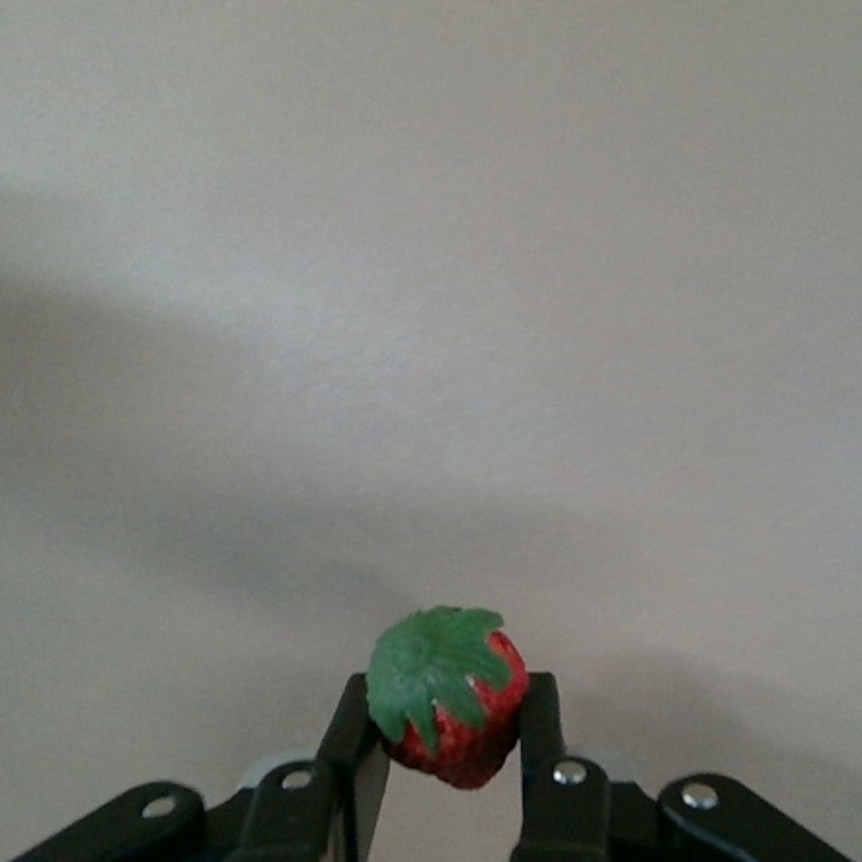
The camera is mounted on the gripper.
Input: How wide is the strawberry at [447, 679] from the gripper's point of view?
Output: Roughly 3.0 centimetres.
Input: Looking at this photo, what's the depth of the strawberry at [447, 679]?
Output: About 14.2 centimetres.
